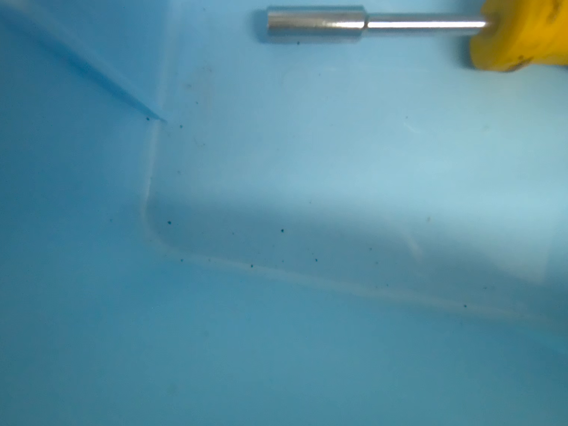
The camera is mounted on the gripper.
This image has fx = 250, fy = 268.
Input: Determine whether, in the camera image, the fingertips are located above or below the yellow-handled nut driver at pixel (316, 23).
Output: Below.
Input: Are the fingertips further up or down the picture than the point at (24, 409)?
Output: Up.
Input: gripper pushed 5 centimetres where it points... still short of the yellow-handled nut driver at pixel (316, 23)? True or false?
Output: False.
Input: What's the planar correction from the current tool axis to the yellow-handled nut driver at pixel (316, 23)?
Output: 1.0 centimetres right, 10.4 centimetres up.
